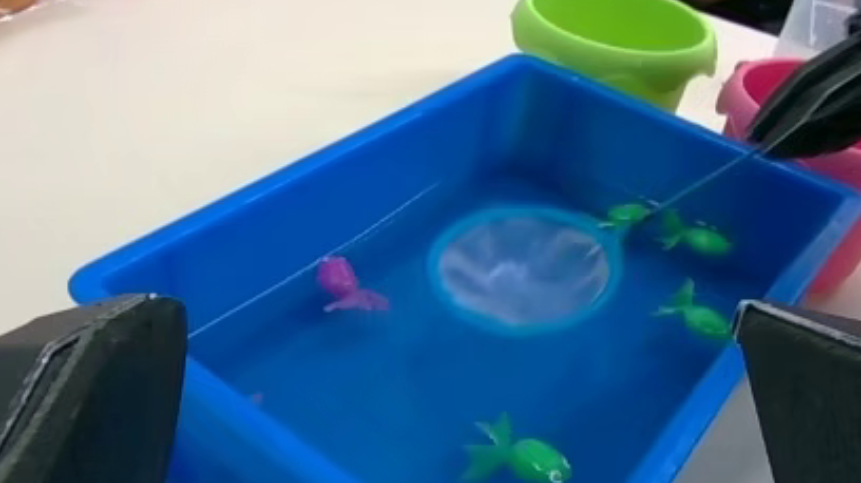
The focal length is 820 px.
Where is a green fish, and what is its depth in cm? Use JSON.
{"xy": [532, 458], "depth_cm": 28.5}
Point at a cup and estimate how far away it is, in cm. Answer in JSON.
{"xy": [587, 17], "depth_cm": 46.6}
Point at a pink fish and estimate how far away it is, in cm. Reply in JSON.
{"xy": [340, 281], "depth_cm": 34.4}
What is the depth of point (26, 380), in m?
0.07
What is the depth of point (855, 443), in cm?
7.4
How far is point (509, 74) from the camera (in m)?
0.39
